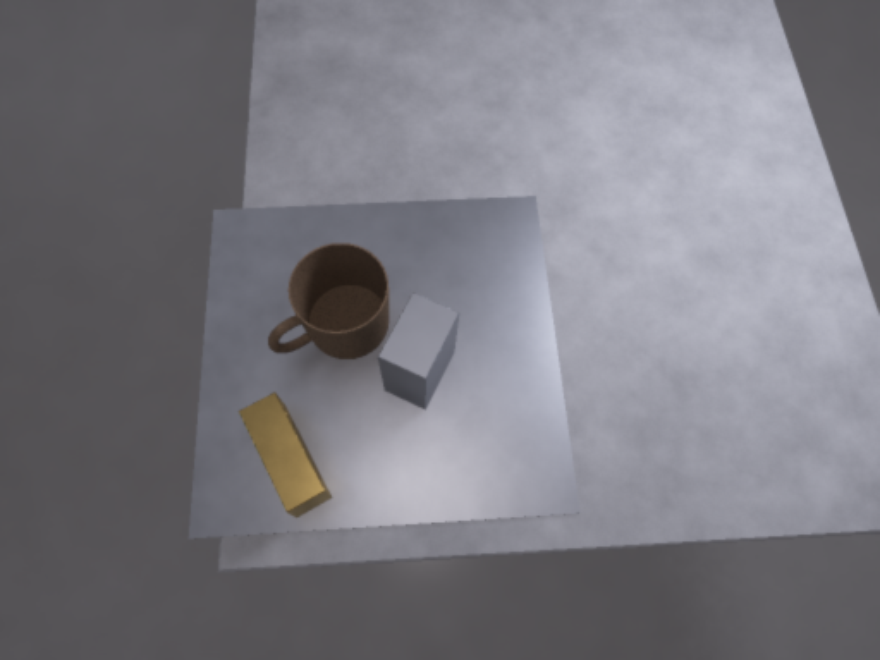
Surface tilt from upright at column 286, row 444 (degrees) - 90°
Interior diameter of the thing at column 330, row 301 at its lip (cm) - 8.5 centimetres
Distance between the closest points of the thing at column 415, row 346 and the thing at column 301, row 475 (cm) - 8.8 centimetres
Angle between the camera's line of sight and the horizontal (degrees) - 68°
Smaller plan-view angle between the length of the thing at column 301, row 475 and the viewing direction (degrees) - 33°
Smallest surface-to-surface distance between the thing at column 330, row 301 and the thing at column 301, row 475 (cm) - 4.0 centimetres
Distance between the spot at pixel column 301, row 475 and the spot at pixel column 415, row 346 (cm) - 14.6 centimetres
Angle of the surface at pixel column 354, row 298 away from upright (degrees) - 90°
